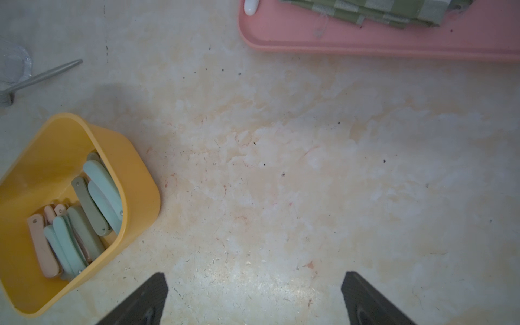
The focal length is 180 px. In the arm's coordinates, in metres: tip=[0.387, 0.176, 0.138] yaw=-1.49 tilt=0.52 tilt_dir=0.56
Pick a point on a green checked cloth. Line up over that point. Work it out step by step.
Green checked cloth: at (394, 12)
Going straight down, the gripper lands at: (284, 216)
Gap right in the image ≈ 0.104 m
Gap up in the image ≈ 0.190 m
Image right, in the arm's axes = (cos(yaw), sin(yaw)) = (cos(-1.49), sin(-1.49)) = (0.081, -0.997)
Image up, in the arm's axes = (-sin(yaw), cos(yaw)) = (0.997, 0.081)
Move = gap right × image right + gap up × image up = 0.104 × (0.081, -0.997) + 0.190 × (0.997, 0.081) = (0.198, -0.088) m
New position = tip + move = (0.387, 0.176) + (0.198, -0.088) = (0.585, 0.088) m
Length of the move = √(0.198² + (-0.088)²) = 0.217 m
Lined up before the move (within 0.02 m)? 0.217 ≥ 0.02, so no
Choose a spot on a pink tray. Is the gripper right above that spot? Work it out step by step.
Pink tray: at (470, 44)
Going straight down, the gripper lands at: (284, 216)
Gap right in the image ≈ 0.168 m
Gap up in the image ≈ 0.160 m
Image right, in the arm's axes = (cos(yaw), sin(yaw)) = (cos(-1.49), sin(-1.49)) = (0.081, -0.997)
Image up, in the arm's axes = (-sin(yaw), cos(yaw)) = (0.997, 0.081)
Move = gap right × image right + gap up × image up = 0.168 × (0.081, -0.997) + 0.160 × (0.997, 0.081) = (0.173, -0.155) m
New position = tip + move = (0.387, 0.176) + (0.173, -0.155) = (0.560, 0.021) m
Length of the move = √(0.173² + (-0.155)²) = 0.232 m
Lined up (within 0.02 m)? 0.232 ≥ 0.02, so no
